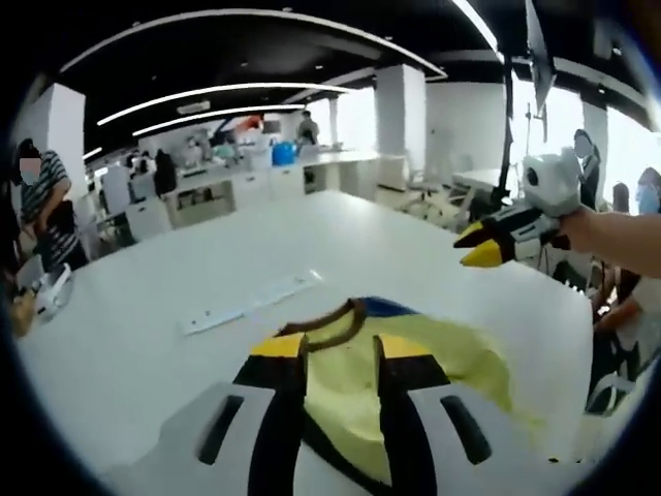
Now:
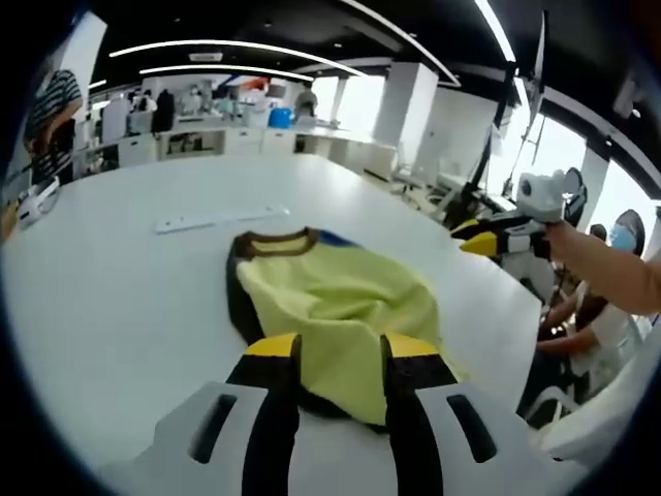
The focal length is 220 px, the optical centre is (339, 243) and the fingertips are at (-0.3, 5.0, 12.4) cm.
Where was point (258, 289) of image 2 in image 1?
[318, 402]
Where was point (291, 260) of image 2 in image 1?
[345, 350]
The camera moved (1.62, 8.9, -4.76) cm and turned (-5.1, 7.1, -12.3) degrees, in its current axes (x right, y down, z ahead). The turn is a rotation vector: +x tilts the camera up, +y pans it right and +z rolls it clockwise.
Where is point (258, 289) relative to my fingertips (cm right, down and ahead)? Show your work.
Match in image 1: (318, 402)
Lens distortion: too large to triangulate
Depth ≈ 21.6 cm
Right of the camera ≈ -8.4 cm
Down from the camera ≈ 4.9 cm
From the fingertips = (right, down, depth) − fingertips = (-8.4, 4.9, 21.6) − (-0.3, 5.0, 12.4) = (-8.1, -0.1, 9.2) cm
Between the fingers? no
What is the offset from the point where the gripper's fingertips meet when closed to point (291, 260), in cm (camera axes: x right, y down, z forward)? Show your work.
Match in image 1: (345, 350)
Lens distortion: too large to triangulate
Depth ≈ 33.2 cm
Right of the camera = (x − centre x) × depth ÷ focal length = (291 − 339) × 33.2 ÷ 220 = -7.2 cm
Down from the camera = (y − centre y) × depth ÷ focal length = (260 − 243) × 33.2 ÷ 220 = 2.6 cm
From the fingertips = (right, down, depth) − fingertips = (-7.2, 2.6, 33.2) − (-0.3, 5.0, 12.4) = (-6.9, -2.4, 20.8) cm
Between the fingers? no
